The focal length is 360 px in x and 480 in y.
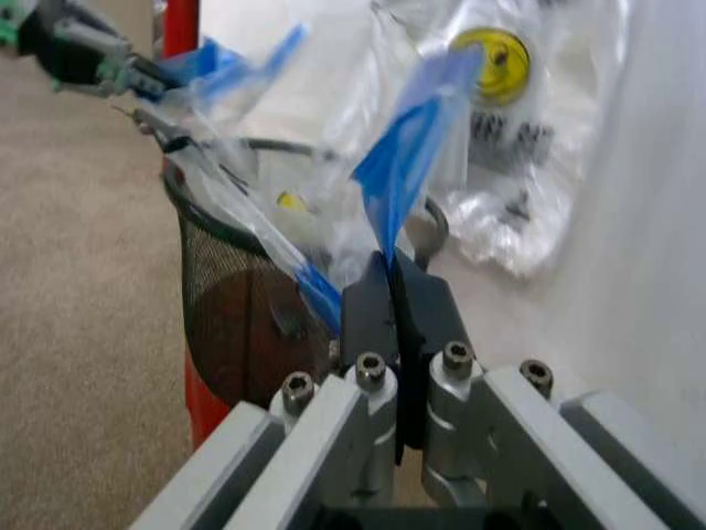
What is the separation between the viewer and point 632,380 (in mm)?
443

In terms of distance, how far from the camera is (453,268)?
552 mm

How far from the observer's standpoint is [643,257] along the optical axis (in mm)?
424

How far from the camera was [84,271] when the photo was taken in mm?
624

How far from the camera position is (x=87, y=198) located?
0.828 meters

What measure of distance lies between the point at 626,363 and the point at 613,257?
0.332 ft

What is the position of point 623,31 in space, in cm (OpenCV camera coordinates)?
(30.1, -19.5, 39.2)

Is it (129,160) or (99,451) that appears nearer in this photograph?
(99,451)

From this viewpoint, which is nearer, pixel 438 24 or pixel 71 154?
pixel 438 24

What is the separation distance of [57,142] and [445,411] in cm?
133.3

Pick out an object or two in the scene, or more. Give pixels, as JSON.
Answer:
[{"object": "trash bin", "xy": [238, 305]}]

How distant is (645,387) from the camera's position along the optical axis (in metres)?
0.435

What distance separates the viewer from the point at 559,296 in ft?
1.580

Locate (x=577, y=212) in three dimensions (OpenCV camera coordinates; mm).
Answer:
(291, -53, 457)

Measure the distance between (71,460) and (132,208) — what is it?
1.912 ft

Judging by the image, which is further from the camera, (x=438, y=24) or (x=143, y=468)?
(x=438, y=24)

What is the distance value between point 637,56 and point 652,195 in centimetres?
12.0

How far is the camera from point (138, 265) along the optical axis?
2.208ft
